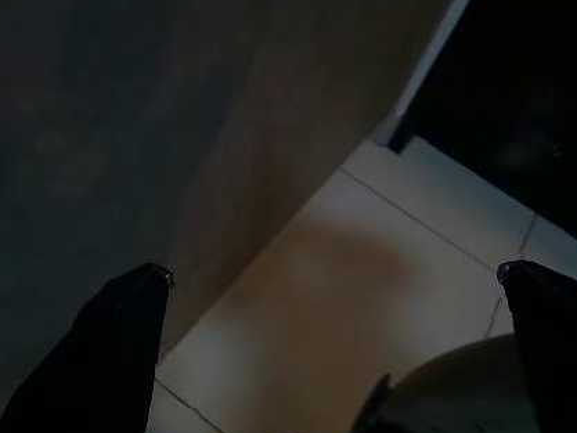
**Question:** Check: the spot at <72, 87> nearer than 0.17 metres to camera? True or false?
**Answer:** false

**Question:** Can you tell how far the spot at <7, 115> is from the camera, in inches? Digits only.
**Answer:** 9.1

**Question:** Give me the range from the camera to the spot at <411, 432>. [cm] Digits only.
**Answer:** 45.6

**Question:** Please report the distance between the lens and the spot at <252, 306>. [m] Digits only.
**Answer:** 0.905

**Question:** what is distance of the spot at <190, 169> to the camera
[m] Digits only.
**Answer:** 0.439

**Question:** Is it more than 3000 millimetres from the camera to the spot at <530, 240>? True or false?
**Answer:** false

